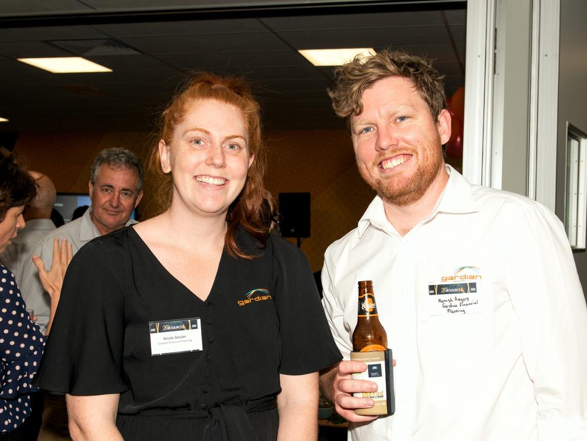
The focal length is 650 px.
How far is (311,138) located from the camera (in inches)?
460

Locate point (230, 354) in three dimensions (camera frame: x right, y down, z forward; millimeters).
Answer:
(-144, 306, 1478)

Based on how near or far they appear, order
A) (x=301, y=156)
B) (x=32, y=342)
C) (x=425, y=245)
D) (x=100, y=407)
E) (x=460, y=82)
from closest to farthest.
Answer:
(x=100, y=407) → (x=425, y=245) → (x=32, y=342) → (x=460, y=82) → (x=301, y=156)

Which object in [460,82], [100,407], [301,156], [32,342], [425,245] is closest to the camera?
[100,407]

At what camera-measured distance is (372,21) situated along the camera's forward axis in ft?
16.9

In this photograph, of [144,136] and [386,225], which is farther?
[144,136]

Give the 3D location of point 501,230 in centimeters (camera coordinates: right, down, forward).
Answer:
(51, 2, 158)

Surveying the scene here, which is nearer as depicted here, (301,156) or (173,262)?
(173,262)

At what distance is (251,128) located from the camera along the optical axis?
167cm

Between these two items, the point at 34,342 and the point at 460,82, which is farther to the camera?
the point at 460,82

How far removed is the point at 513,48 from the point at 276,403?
1385mm

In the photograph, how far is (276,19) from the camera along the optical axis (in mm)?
5152

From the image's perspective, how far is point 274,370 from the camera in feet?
5.07

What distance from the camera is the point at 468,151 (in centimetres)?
215

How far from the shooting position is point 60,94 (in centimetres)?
852

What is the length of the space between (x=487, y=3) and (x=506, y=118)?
39 centimetres

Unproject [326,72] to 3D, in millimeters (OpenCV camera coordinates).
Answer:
(361, -1598, 6986)

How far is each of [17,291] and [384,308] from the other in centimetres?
125

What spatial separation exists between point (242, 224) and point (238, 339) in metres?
0.34

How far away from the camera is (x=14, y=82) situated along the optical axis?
25.6 ft

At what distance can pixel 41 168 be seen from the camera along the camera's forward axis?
1270cm

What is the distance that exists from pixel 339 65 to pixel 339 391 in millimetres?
5444

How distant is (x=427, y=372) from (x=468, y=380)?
0.10m
